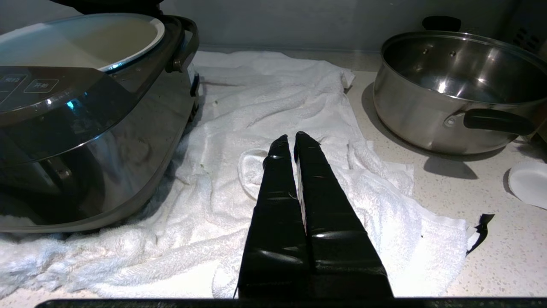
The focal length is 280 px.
If I'm looking through this camera, how far away is the spot at pixel column 466, row 235? Use cm. Round it.
31
how much behind the spot at pixel column 121, row 145 is the spot at pixel column 112, row 245
Use cm. Round it.
4
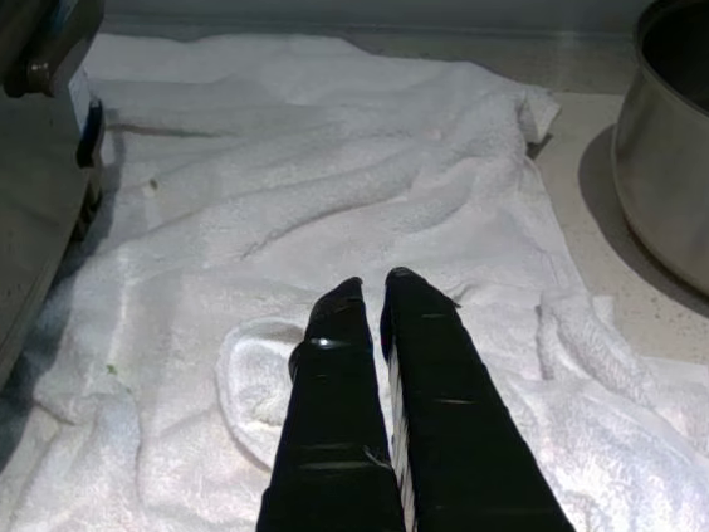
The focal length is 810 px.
If I'm looking through this camera, how far away is the spot at pixel column 89, row 135? Use cm. Round it.
43
